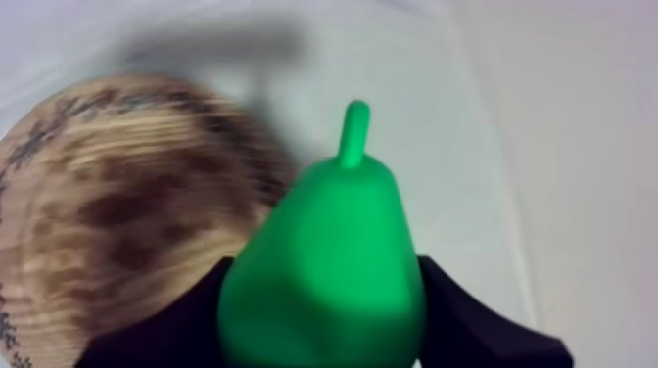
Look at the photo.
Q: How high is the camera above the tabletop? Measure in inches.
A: About 11.9 inches.
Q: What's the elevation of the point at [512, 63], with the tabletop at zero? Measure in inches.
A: About 1.7 inches.
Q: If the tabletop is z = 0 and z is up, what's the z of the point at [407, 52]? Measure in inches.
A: About 0.0 inches.
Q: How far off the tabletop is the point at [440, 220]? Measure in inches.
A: About 0.0 inches.
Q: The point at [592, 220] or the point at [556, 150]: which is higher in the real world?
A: The point at [592, 220].
